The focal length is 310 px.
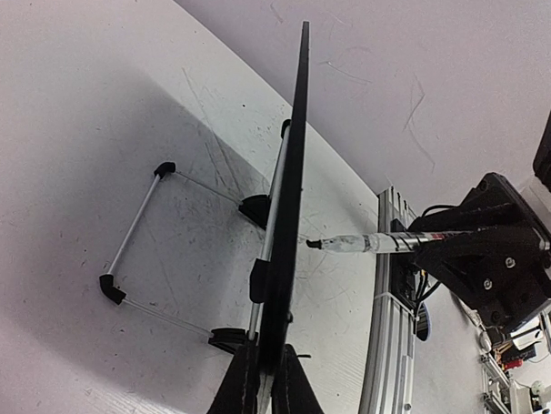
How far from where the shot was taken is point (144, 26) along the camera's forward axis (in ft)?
1.336

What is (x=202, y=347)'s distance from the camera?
24.3cm

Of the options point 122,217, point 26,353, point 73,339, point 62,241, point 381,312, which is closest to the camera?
point 26,353

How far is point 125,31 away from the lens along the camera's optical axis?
0.373 meters

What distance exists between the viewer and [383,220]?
602 millimetres

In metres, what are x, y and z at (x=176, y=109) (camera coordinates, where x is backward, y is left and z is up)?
(-0.367, 0.125, 0.124)

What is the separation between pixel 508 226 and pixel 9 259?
0.338 m

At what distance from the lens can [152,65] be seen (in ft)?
1.231

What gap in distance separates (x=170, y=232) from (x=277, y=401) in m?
0.237

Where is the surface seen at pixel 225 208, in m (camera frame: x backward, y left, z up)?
(-0.344, 0.056, -0.002)

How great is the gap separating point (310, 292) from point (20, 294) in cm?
30.8

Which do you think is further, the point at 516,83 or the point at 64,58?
the point at 516,83

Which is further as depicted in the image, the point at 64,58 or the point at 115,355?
the point at 64,58

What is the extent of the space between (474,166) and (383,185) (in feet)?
0.709

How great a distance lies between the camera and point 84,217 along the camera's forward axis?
0.225 metres

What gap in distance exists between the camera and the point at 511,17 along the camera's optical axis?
0.387 m

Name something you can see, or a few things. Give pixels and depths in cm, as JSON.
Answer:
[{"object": "board", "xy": [289, 212], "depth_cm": 8.7}]

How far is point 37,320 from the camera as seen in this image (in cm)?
16.2
